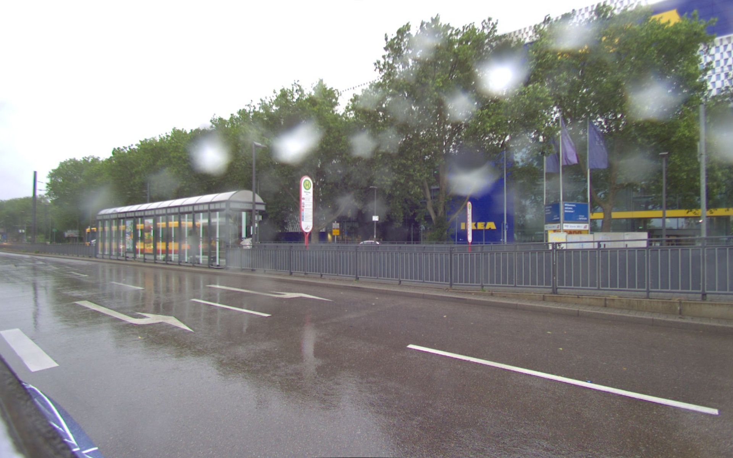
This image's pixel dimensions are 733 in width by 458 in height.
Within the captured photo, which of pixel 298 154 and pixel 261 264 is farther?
pixel 298 154

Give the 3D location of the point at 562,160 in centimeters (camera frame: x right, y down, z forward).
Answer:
(1546, -501, 2923)

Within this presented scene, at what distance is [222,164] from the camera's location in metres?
40.9

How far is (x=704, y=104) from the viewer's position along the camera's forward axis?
591cm

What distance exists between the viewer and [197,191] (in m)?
64.3

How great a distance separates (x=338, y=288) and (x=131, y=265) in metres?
14.7

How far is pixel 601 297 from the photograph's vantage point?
6.57 meters

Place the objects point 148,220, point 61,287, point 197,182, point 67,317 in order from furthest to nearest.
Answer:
1. point 197,182
2. point 148,220
3. point 61,287
4. point 67,317

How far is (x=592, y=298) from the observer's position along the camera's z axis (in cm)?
666

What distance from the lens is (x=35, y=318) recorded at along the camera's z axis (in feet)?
23.0

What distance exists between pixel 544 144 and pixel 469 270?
22832 millimetres

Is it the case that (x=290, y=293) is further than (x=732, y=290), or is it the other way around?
(x=290, y=293)

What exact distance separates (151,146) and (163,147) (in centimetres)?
179

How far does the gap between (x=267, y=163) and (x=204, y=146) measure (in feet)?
62.1

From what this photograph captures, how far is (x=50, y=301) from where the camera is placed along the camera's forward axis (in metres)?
9.03

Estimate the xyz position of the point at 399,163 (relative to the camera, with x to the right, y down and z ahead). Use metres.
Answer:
(3.24, -5.23, 31.70)

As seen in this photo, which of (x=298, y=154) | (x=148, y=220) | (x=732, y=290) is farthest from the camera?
(x=298, y=154)

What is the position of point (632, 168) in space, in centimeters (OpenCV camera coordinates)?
(2113, -453, 2969)

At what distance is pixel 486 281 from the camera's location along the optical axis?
7946mm

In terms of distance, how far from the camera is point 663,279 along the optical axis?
614 centimetres

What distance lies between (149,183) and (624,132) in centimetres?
6095

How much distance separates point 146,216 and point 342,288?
1491 centimetres

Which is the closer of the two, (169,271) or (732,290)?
(732,290)
